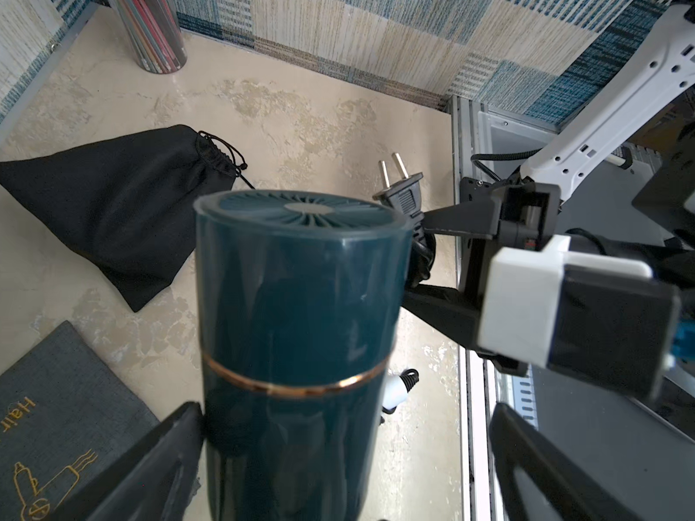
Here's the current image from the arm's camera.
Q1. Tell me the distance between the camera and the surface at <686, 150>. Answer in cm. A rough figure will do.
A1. 17 centimetres

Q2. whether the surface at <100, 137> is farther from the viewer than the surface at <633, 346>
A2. yes

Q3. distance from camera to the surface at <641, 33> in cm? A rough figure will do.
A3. 49 centimetres

